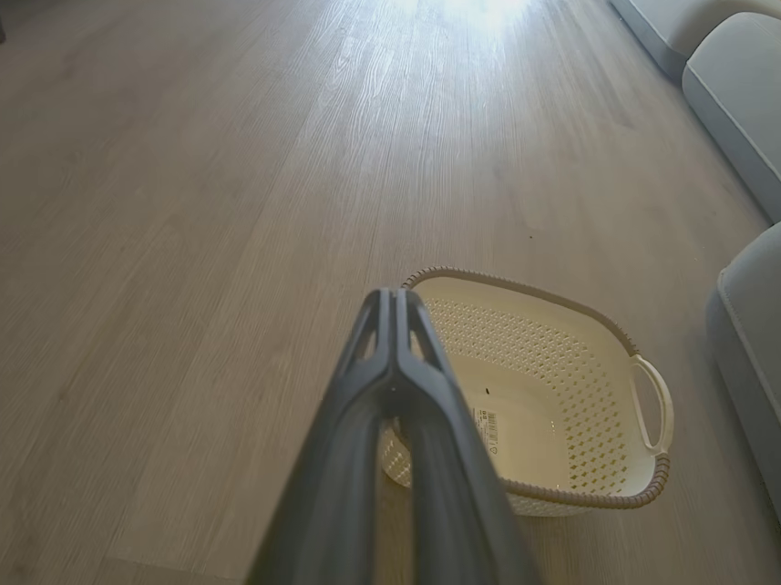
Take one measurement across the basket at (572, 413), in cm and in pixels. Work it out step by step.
Actual span ≈ 25.3 cm
Edges: (507, 281), (619, 507)
Span in pixels = √((619 - 507)² + (507 - 281)²) = 252 px
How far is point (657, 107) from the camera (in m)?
1.53
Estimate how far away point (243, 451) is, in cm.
48.6
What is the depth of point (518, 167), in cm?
102.9
